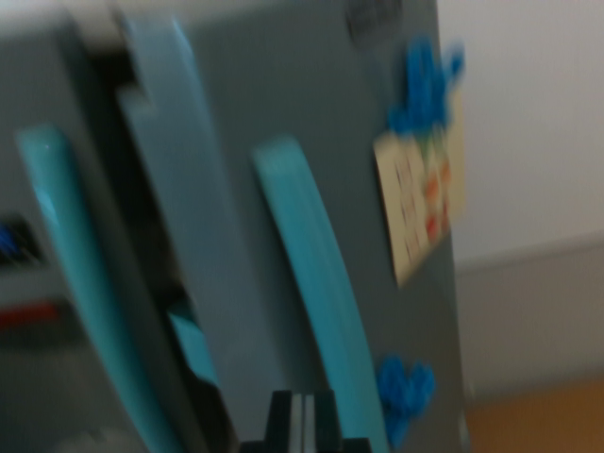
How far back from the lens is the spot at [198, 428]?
14.6 inches or so.
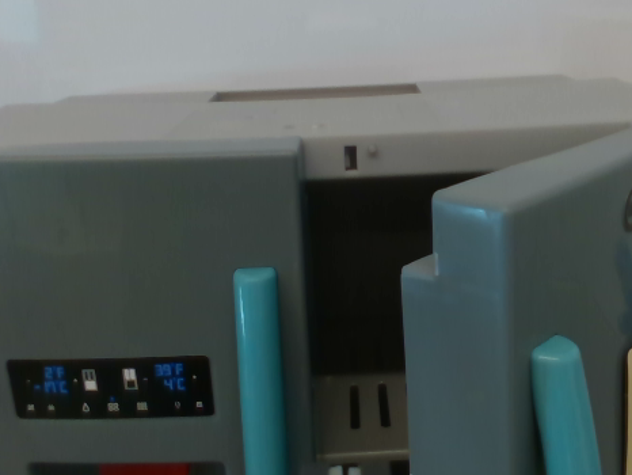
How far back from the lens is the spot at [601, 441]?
12.2 inches or so.
